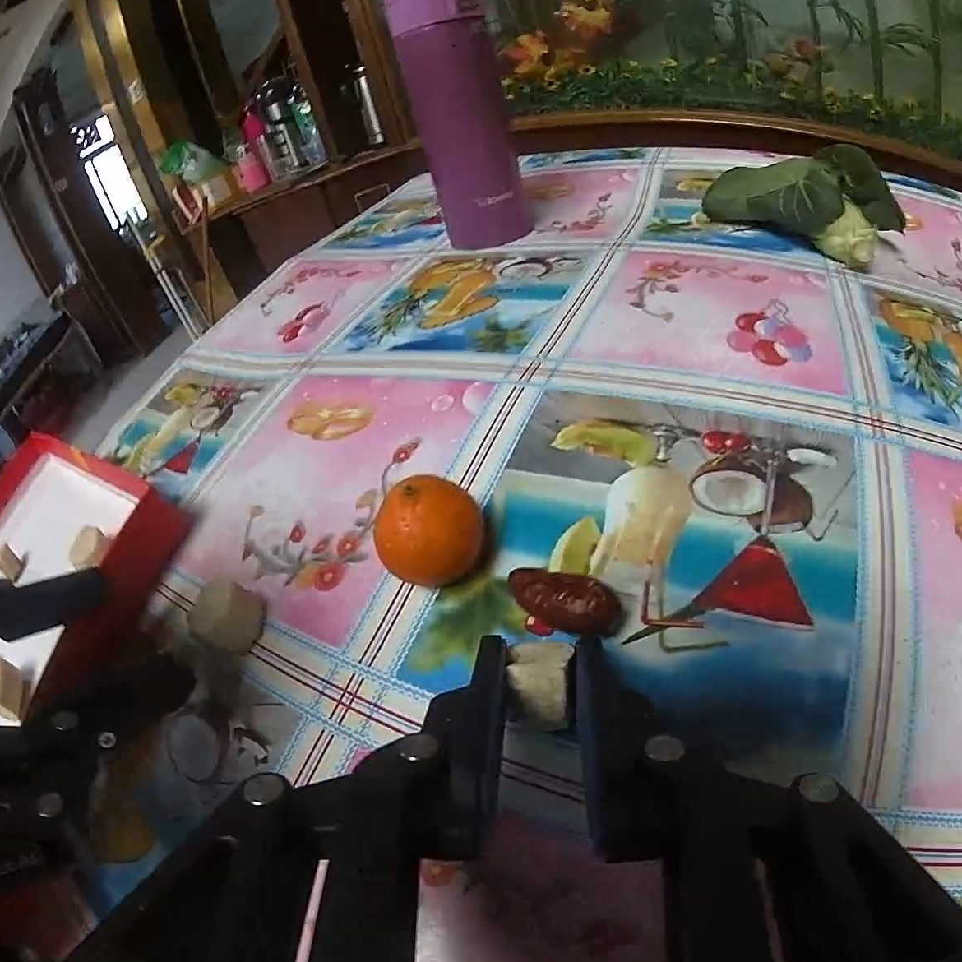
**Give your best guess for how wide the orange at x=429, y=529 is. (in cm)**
3.4

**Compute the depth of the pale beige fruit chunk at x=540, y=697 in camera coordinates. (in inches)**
4.3

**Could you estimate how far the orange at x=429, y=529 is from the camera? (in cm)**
13.7

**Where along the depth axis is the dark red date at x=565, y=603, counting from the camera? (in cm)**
13.3

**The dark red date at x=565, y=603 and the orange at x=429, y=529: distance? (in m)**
0.042

